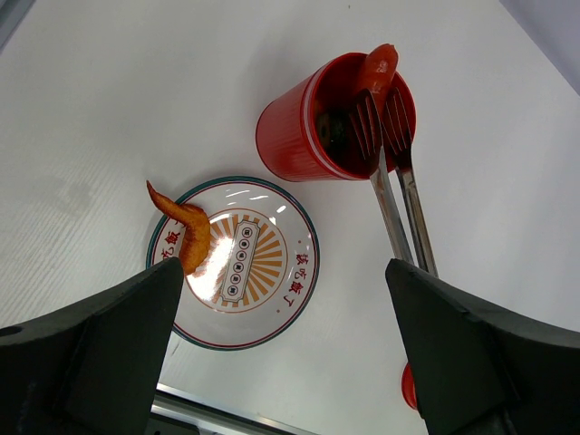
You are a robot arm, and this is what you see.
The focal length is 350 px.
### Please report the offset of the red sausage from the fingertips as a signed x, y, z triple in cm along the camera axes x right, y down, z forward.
[7.1, -14.1, 12.9]

